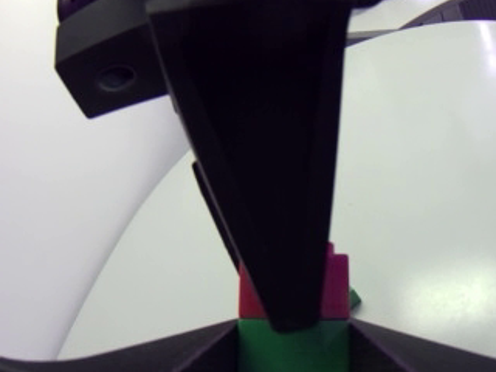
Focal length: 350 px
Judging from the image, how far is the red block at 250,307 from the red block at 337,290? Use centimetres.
About 2.6cm
